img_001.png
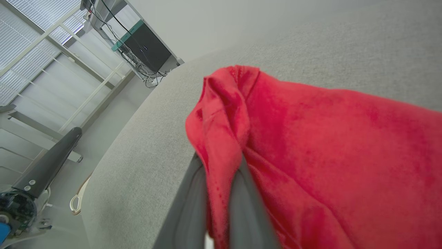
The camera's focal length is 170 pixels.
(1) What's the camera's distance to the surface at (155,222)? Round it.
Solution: 0.18 meters
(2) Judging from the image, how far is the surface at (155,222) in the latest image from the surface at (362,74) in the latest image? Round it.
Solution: 0.26 meters
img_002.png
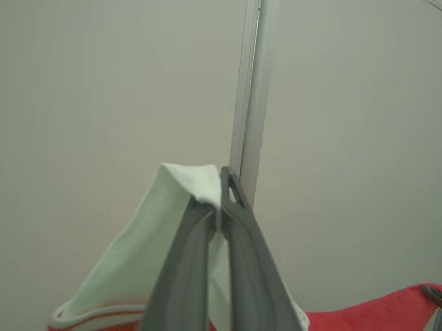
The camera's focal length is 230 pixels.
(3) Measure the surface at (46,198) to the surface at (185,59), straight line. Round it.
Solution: 0.32 meters
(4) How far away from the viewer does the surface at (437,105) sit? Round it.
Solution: 0.61 meters
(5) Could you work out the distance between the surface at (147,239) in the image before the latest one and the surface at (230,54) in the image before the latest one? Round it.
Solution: 0.34 meters
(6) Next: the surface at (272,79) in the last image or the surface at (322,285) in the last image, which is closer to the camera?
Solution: the surface at (272,79) in the last image
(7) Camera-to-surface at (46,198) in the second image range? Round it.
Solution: 0.35 meters
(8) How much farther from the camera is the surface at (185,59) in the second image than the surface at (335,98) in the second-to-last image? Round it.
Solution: 0.24 meters
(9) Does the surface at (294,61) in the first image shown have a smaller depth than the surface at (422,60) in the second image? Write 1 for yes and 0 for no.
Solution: 1
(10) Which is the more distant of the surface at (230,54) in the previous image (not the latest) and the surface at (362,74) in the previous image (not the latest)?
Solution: the surface at (230,54) in the previous image (not the latest)
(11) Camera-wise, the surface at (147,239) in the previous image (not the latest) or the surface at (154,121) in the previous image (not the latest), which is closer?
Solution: the surface at (147,239) in the previous image (not the latest)
